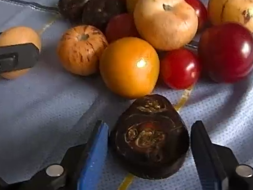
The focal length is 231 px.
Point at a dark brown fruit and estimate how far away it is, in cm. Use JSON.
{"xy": [150, 138], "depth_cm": 11.5}
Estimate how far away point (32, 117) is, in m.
0.154
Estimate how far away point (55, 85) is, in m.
0.171
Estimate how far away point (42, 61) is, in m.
0.190
